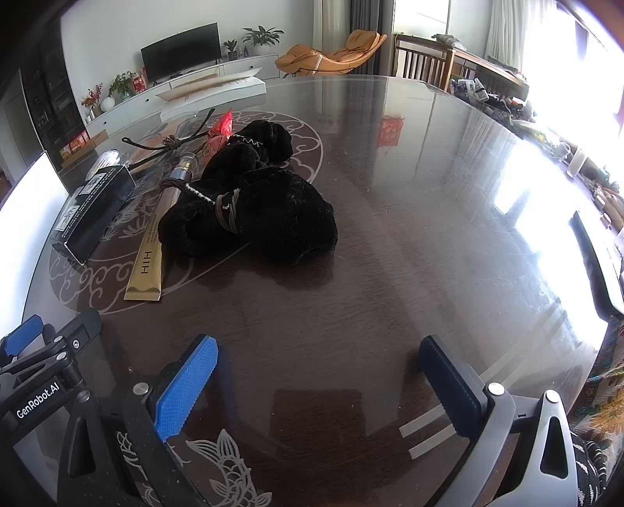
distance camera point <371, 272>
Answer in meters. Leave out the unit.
0.140
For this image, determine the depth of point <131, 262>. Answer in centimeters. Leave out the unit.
14.6
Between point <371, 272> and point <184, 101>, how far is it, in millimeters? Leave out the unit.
464
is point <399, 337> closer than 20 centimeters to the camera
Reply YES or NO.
YES
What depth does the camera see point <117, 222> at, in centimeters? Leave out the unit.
17.2
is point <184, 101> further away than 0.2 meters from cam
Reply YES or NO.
YES
